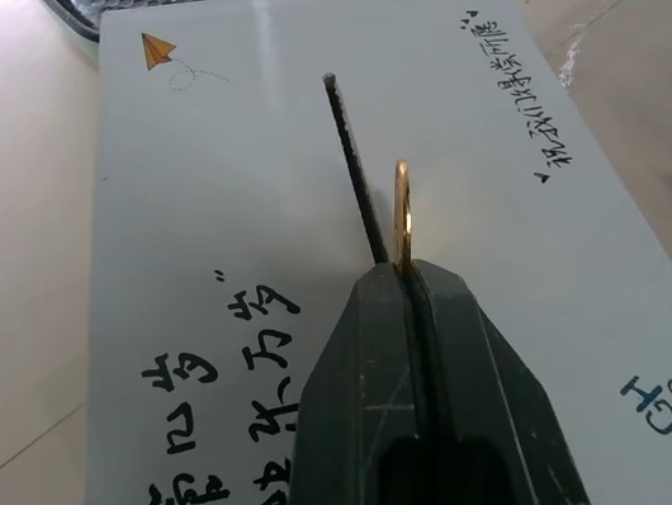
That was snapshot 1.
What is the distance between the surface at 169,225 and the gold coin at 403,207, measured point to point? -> ~54 millimeters
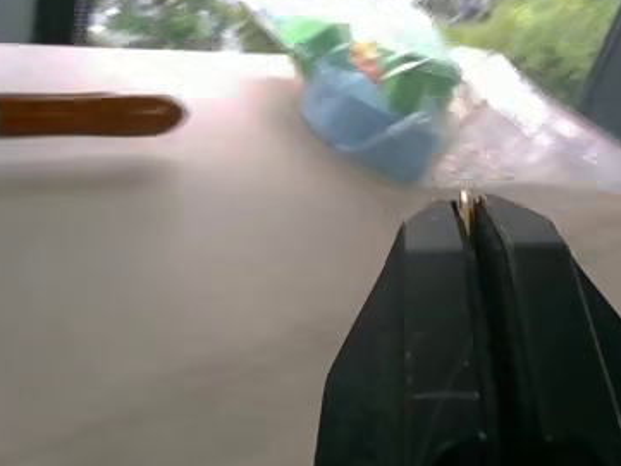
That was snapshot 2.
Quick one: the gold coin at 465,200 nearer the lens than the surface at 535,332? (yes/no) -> No
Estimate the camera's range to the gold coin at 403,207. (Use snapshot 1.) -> ~108 millimeters
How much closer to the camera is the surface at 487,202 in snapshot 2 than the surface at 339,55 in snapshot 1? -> 51 millimeters
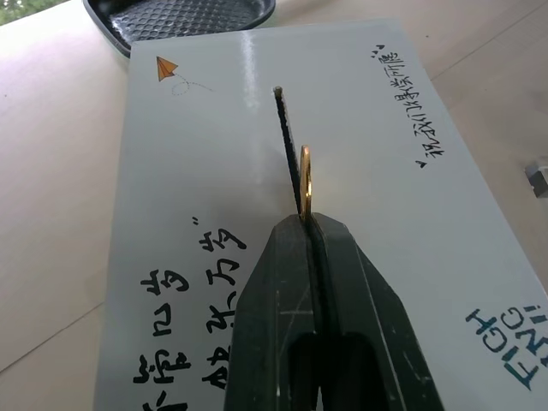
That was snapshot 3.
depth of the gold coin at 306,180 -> ~110 millimeters
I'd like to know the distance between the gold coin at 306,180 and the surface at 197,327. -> ~56 millimeters
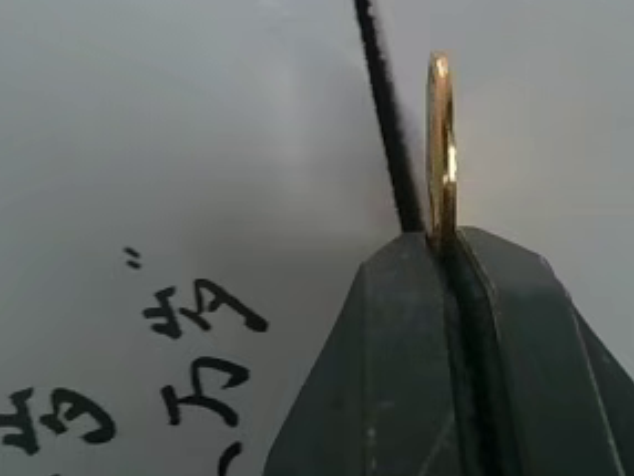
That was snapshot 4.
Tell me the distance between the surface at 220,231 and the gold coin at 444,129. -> ~31 millimeters
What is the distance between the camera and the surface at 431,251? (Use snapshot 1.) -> ~111 millimeters
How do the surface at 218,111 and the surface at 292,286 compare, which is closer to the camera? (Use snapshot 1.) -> The surface at 292,286
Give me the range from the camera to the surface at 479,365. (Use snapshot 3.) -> ~92 millimeters
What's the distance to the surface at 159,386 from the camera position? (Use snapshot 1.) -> ~97 millimeters
